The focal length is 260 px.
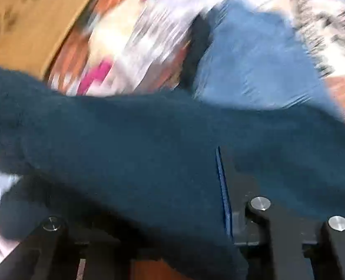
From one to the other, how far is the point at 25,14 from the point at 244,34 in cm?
44.3

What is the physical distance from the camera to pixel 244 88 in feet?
1.119

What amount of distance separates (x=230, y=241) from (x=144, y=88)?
0.965 ft

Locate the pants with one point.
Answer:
[153,139]

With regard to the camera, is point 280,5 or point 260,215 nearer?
point 260,215

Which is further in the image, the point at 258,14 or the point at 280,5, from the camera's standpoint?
the point at 280,5

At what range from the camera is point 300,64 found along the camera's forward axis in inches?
14.90

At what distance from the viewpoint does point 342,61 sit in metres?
0.412

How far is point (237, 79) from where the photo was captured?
1.138 ft

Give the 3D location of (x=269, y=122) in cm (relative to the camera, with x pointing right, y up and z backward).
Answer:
(10.6, 1.7, -26.6)

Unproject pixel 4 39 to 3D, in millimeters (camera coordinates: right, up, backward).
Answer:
(-328, 171, -383)

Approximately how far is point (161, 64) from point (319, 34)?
1.274 feet

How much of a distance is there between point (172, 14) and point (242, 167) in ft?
1.152

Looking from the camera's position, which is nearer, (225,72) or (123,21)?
(225,72)

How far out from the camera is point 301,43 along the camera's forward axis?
1.342 ft

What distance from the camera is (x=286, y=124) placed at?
0.264 meters

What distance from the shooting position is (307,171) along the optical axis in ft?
0.733

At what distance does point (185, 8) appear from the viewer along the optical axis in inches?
17.96
